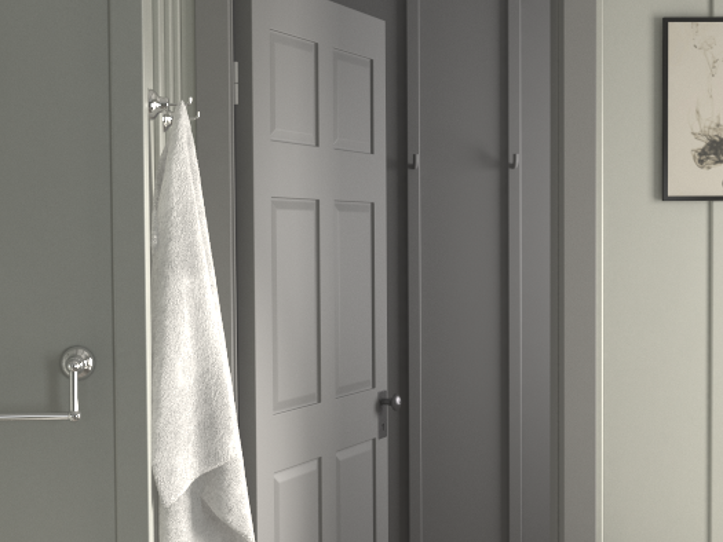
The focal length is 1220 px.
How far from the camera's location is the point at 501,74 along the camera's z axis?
441 centimetres

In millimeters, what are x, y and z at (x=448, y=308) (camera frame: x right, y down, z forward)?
(312, 137, 4421)

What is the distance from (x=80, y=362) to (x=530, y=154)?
2730 millimetres

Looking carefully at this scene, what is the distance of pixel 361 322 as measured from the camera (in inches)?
145

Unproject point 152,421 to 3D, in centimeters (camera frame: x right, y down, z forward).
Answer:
(-36, 26, 207)

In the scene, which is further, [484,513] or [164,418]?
[484,513]

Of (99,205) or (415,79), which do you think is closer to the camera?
(99,205)

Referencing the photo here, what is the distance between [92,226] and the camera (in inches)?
79.4

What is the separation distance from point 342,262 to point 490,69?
1.22 m

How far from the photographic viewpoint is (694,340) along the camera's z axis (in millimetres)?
3151

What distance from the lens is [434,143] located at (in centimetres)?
440

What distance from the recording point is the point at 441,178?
14.5ft

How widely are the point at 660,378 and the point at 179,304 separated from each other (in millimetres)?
1512

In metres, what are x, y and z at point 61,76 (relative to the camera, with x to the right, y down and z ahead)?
(-0.50, -0.32, 2.01)

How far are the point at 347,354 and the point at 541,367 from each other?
1.12 m

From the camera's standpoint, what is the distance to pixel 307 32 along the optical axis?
132 inches

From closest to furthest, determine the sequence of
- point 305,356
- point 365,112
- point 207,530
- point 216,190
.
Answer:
1. point 207,530
2. point 216,190
3. point 305,356
4. point 365,112

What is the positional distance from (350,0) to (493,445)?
1.68 m

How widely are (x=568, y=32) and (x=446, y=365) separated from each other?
165 cm

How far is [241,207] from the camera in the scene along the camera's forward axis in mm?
3108

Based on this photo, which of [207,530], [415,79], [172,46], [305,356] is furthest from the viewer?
[415,79]

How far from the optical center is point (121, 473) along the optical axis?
79.8 inches

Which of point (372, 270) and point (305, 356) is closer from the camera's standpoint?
point (305, 356)
